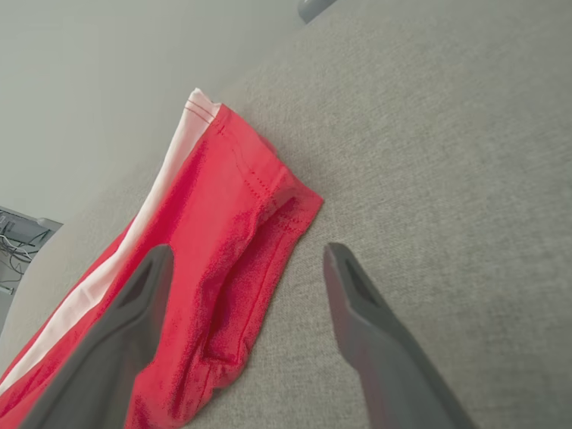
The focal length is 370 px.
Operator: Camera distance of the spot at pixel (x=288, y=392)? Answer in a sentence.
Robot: The estimated depth of the spot at pixel (x=288, y=392) from the camera is 167mm.
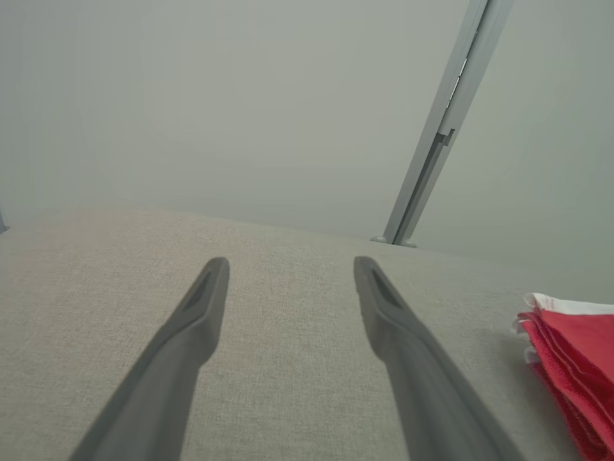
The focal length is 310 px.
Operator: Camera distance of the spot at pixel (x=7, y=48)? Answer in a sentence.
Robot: The estimated depth of the spot at pixel (x=7, y=48) from the camera is 494mm.
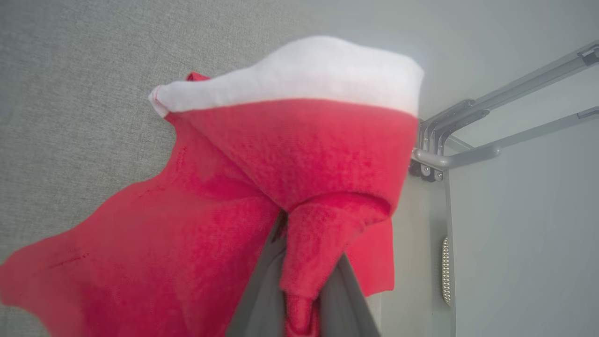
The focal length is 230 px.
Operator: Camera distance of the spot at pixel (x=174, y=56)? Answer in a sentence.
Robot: The estimated depth of the spot at pixel (x=174, y=56) from the camera is 197mm.
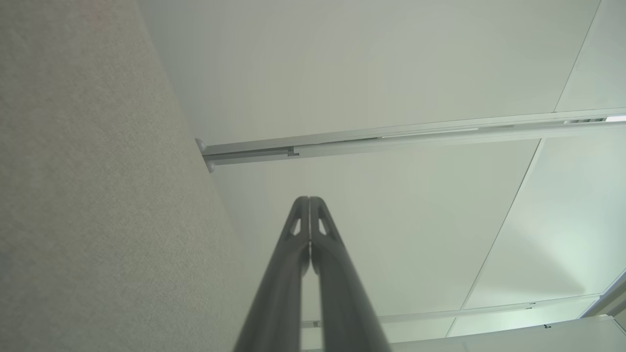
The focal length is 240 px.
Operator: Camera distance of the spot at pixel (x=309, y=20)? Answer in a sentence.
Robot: The estimated depth of the spot at pixel (x=309, y=20) from the camera is 484mm.
